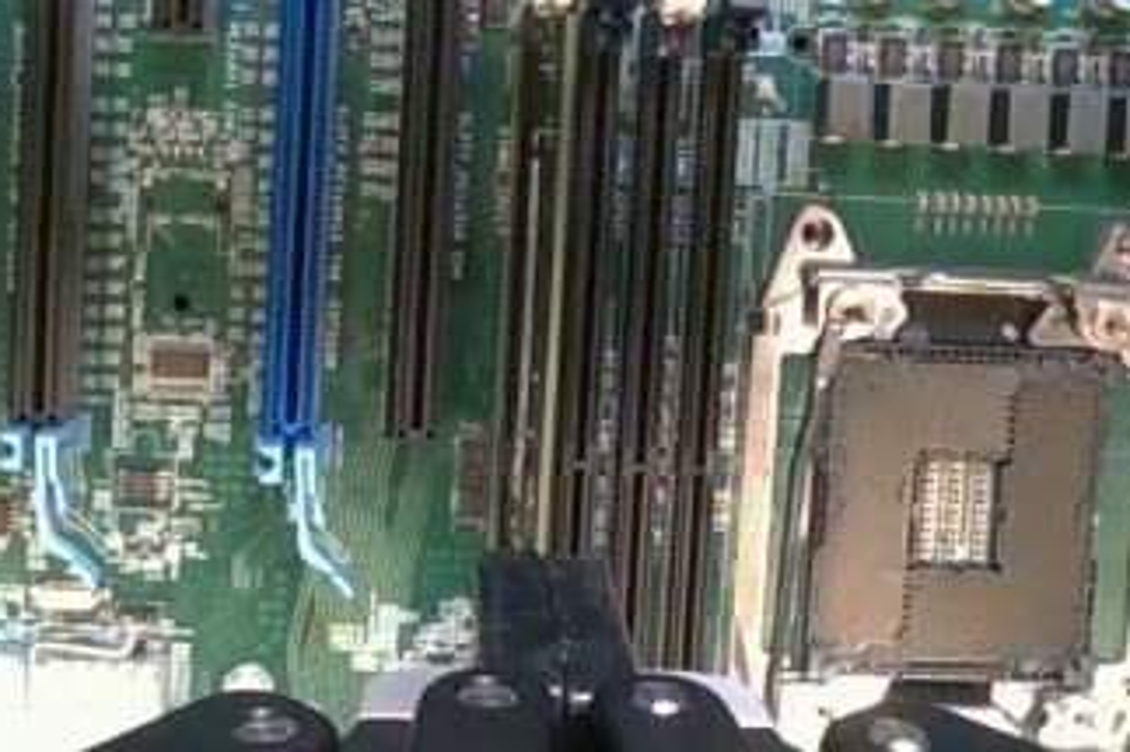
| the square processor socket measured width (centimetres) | 4.9 |
